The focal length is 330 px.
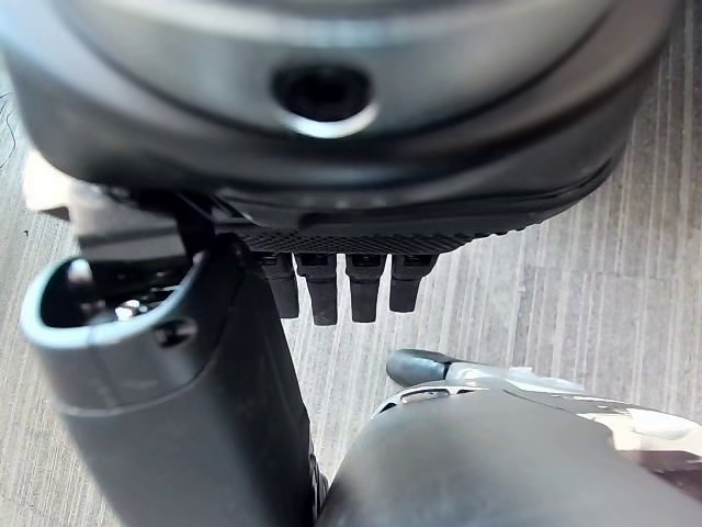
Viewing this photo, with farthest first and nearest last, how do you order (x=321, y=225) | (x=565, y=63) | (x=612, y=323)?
(x=612, y=323)
(x=321, y=225)
(x=565, y=63)

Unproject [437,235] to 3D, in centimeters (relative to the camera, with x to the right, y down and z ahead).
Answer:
(2.2, -1.0, 8.3)

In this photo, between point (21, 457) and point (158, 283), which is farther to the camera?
point (21, 457)

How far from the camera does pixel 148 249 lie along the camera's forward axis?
0.200 feet

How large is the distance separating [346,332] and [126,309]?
0.618 metres

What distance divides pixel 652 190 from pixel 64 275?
762 mm

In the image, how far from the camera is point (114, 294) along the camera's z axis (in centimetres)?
6.3

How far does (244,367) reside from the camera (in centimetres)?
6.4

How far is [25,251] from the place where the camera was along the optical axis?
2.857 feet

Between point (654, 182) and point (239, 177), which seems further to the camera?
point (654, 182)

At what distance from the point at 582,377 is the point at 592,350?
0.155ft

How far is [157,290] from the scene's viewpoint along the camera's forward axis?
6.3 cm

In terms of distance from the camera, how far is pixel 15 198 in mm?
922

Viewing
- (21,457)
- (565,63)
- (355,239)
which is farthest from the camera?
(21,457)

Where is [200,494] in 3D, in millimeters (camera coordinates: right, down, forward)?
(-28, 41, 63)

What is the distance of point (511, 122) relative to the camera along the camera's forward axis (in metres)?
0.049

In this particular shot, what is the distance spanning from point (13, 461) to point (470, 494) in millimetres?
1197

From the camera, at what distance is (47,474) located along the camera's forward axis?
0.755 meters

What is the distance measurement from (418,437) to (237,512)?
0.185 ft

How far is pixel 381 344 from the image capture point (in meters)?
0.648

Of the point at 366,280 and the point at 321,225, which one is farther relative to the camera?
the point at 366,280

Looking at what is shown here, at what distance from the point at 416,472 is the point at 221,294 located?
6.9cm

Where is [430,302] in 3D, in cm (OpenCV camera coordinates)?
(15.3, 5.0, 63.2)
